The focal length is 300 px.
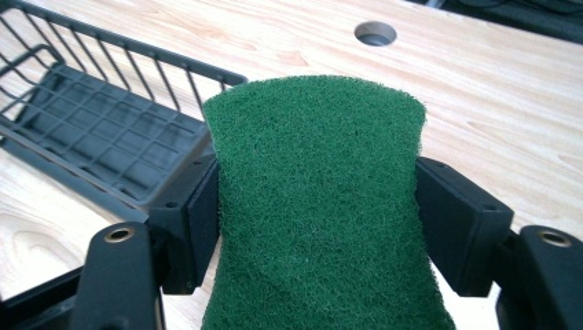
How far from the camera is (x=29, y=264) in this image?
223mm

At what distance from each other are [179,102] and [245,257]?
0.879 ft

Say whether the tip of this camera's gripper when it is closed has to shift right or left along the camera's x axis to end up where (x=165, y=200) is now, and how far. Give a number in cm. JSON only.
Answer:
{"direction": "left", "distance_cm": 3.8}

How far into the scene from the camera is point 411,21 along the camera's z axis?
372mm

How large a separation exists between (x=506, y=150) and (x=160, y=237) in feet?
0.984

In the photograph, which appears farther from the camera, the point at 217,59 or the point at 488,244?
the point at 217,59

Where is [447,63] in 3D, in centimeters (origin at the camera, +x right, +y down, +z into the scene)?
(17.3, -11.1, 32.8)

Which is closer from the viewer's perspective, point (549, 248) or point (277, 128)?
point (549, 248)

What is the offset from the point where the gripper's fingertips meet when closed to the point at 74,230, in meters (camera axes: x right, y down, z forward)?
(-0.181, 0.046, 0.124)

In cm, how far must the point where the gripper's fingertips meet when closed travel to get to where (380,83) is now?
23.8

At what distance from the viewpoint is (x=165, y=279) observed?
6.8cm

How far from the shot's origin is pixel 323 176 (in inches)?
3.15

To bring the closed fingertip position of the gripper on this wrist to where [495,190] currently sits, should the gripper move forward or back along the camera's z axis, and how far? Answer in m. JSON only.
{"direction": "forward", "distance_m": 0.133}

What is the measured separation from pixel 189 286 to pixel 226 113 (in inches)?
1.86

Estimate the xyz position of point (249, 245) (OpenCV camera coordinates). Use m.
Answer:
(-0.011, 0.021, 0.077)

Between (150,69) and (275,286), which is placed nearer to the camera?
(275,286)

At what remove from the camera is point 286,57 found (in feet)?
1.117

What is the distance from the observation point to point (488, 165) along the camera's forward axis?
258mm

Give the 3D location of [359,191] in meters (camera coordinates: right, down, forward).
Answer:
(0.018, 0.007, 0.079)

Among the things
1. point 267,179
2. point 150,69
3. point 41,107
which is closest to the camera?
point 267,179

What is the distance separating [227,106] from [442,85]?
0.954 ft

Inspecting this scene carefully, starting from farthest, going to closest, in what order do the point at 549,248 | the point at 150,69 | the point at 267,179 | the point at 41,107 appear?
the point at 150,69 → the point at 41,107 → the point at 267,179 → the point at 549,248

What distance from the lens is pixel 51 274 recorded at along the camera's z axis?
21.9 cm

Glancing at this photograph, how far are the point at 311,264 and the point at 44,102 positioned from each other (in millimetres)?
311

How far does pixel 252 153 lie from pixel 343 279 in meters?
0.040

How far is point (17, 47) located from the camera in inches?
14.27

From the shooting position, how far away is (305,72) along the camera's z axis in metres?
0.325
